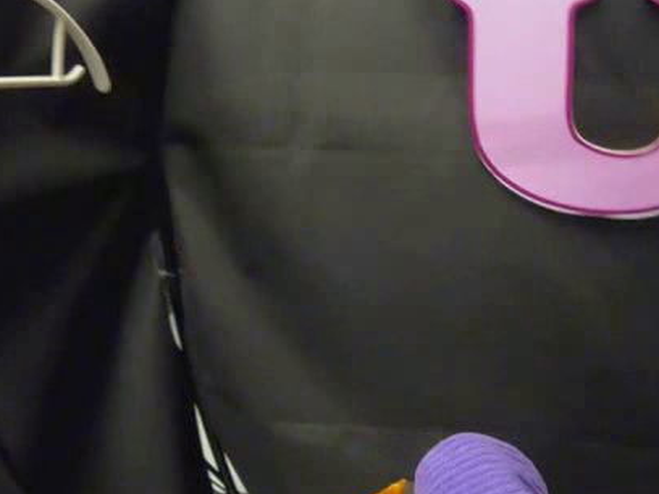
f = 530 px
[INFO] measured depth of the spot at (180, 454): 0.63 m
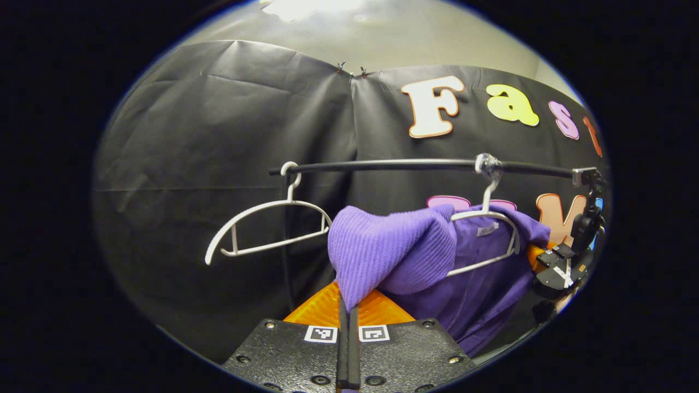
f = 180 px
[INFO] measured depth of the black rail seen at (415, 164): 0.23 m
